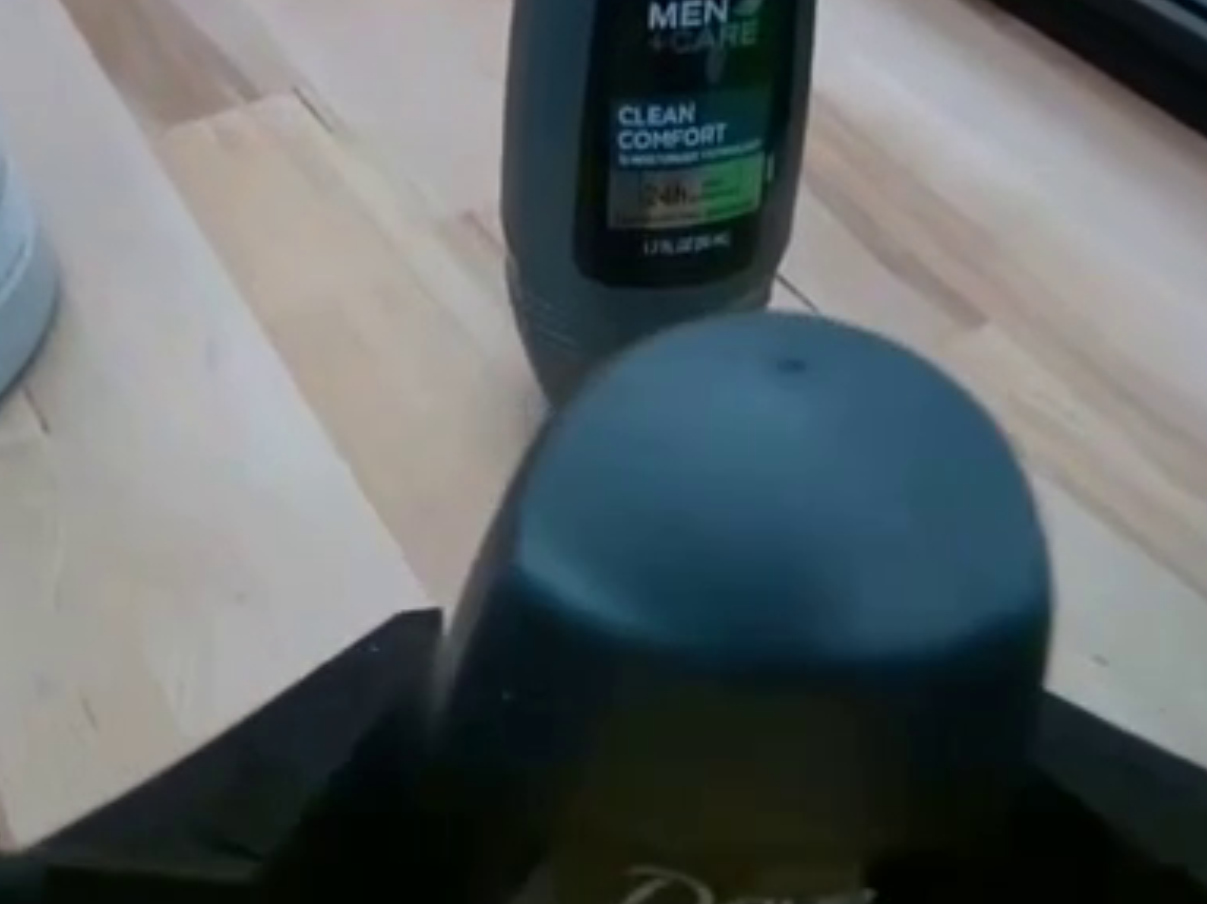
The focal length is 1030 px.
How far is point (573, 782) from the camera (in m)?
0.065
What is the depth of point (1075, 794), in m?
0.066
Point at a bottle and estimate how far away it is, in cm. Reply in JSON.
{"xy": [661, 71], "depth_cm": 13.3}
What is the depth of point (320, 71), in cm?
26.1
